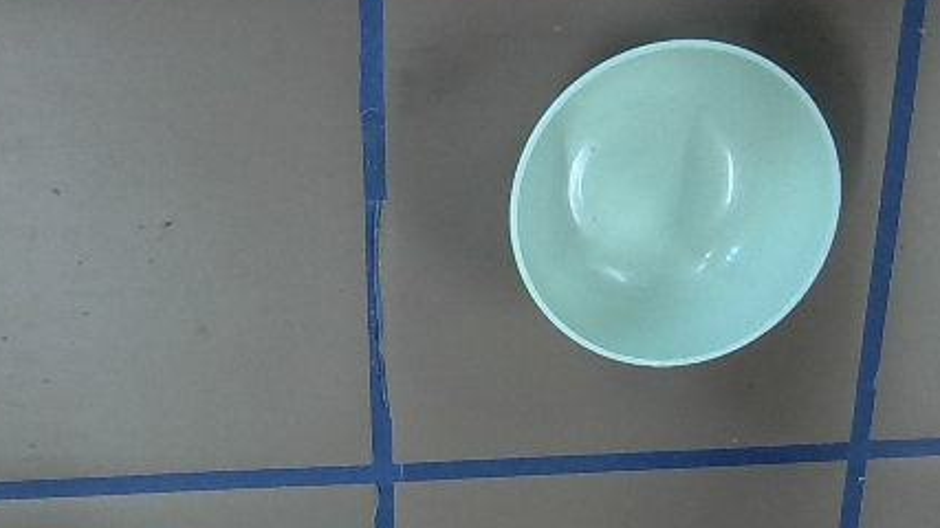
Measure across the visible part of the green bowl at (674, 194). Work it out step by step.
Real size ~ 13.7 cm
Opposite edges: (554, 323), (796, 82)
Apparent size = sqrt((796 - 554)**2 + (323 - 82)**2) = 342 px
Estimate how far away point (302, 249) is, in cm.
46.9
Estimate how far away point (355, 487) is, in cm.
50.9
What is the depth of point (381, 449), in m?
0.503
